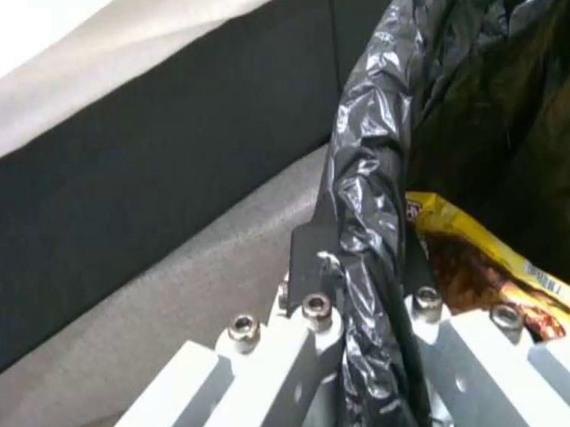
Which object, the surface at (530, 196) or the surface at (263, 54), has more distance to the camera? the surface at (263, 54)
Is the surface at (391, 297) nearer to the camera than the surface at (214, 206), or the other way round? the surface at (391, 297)
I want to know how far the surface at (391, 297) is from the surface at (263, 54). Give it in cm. 22.7 centimeters
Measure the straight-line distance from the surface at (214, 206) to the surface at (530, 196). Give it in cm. 24.4 centimeters
